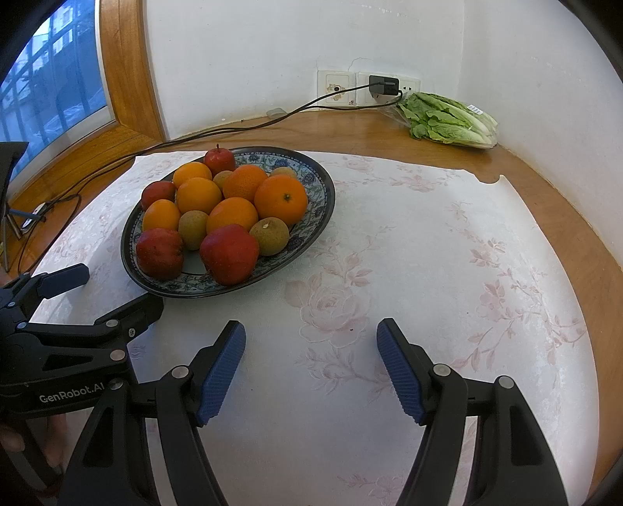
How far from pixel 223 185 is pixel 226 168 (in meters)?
0.039

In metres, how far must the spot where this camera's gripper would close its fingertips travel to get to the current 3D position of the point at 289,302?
0.020

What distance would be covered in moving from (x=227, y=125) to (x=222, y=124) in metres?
0.017

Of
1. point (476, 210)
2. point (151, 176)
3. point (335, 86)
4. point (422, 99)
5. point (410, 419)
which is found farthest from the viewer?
point (335, 86)

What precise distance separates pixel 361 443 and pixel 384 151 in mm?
322

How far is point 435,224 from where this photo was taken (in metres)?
0.178

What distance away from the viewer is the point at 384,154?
28.6 cm

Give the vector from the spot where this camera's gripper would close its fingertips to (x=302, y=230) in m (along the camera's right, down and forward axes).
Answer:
(-0.007, -0.057, 0.029)

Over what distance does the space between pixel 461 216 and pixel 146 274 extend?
0.834 ft

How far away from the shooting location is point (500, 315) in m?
0.117

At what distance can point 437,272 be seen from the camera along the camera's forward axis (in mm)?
145

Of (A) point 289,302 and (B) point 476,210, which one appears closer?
(A) point 289,302

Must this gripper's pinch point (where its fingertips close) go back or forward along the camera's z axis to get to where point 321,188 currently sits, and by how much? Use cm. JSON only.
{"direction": "forward", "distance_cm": 5.4}

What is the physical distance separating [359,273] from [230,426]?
114 mm

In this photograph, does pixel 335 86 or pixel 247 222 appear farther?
pixel 335 86

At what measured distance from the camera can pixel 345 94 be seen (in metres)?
0.429

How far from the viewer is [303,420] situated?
93mm

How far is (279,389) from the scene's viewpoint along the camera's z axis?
0.103 metres

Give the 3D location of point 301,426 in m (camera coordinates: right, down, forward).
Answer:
(-0.005, 0.075, 0.091)

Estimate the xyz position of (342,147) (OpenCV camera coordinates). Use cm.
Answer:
(4.2, -15.6, 30.1)

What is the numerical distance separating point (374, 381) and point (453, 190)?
0.212m

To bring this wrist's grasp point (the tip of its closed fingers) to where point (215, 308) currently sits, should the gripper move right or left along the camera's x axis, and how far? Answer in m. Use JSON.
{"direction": "left", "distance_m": 0.058}

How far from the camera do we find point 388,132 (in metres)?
0.349

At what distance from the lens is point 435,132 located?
1.100ft

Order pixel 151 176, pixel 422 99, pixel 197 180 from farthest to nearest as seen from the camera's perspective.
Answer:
1. pixel 422 99
2. pixel 151 176
3. pixel 197 180

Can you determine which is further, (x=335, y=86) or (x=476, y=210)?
(x=335, y=86)

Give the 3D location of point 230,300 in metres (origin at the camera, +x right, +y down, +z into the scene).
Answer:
(-0.048, 0.023, 0.136)
